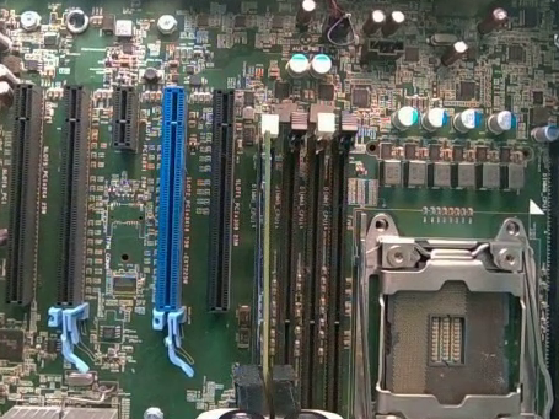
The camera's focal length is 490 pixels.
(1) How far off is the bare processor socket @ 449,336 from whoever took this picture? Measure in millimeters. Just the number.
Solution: 209
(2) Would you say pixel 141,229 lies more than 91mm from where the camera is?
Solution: yes
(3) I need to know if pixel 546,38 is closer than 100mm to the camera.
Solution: no
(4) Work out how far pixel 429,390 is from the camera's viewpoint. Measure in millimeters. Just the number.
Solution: 207
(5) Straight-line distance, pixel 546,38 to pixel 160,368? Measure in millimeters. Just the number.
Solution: 218
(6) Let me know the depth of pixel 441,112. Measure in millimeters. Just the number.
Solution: 203
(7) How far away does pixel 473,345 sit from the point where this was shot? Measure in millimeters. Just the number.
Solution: 209
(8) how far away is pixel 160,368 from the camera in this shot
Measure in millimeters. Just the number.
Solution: 200
